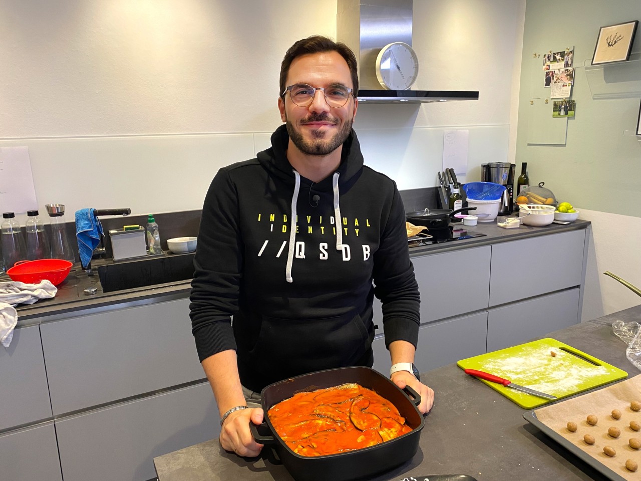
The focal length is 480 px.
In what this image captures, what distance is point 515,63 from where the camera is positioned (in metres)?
3.30

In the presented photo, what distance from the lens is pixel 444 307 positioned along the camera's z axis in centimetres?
256

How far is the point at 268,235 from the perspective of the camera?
124cm

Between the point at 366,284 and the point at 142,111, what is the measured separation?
1.54m

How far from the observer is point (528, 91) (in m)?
3.24

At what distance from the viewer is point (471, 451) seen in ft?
3.07

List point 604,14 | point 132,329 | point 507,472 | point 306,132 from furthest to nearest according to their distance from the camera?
point 604,14
point 132,329
point 306,132
point 507,472

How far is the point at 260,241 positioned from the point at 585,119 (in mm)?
2512

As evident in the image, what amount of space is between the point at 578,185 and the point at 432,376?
231 cm

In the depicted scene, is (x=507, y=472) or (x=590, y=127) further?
(x=590, y=127)

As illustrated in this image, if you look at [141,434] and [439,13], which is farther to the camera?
[439,13]

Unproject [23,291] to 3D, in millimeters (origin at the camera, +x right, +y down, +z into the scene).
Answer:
(-1083, 186, 1735)

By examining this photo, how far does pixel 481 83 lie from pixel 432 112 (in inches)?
18.2

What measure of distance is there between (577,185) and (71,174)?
2878 mm

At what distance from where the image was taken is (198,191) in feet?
8.12

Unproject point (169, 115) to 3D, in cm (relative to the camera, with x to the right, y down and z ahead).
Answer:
(-74, -61, 234)

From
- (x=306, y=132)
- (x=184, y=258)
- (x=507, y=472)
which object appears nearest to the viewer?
(x=507, y=472)

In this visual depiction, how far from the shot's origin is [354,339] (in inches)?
51.6

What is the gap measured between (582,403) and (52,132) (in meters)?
2.23

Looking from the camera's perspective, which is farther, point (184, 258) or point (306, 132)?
point (184, 258)

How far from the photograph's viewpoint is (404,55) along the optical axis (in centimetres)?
258

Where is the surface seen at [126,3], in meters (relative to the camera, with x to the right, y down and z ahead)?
(-0.88, -1.07, 2.16)

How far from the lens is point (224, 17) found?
2.37 metres
